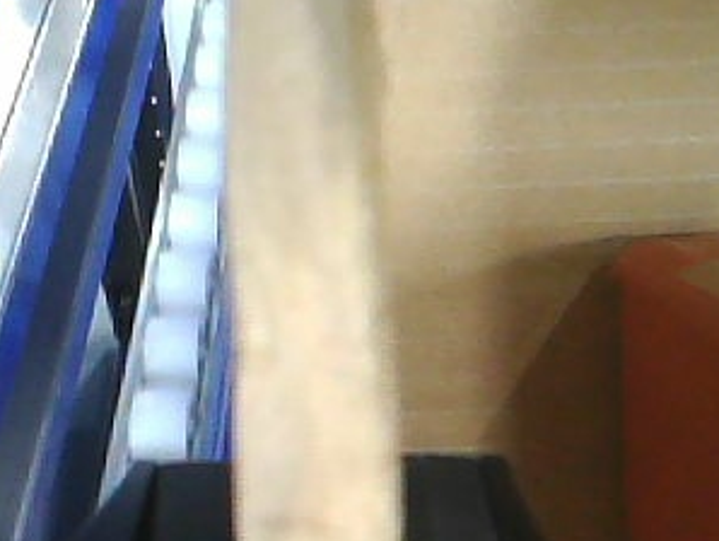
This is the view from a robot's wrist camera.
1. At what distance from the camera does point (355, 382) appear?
7.4 cm
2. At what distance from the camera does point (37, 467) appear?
43.5 cm
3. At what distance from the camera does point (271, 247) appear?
7.4 cm
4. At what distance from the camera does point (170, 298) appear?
47.5 cm
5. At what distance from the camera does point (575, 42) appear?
25.8 cm
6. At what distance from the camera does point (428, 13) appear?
26.0 cm
